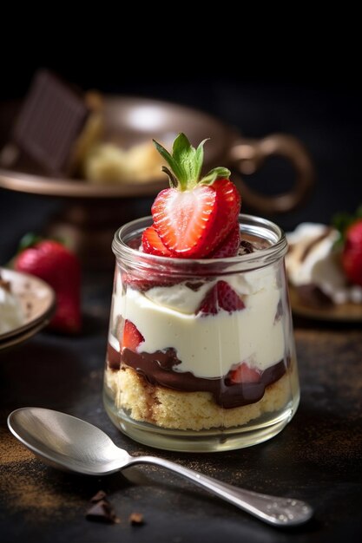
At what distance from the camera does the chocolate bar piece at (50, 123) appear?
33.6 inches
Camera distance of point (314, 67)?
45.2 inches
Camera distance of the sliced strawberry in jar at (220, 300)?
21.1 inches
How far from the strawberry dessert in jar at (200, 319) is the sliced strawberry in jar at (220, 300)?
0.4 inches
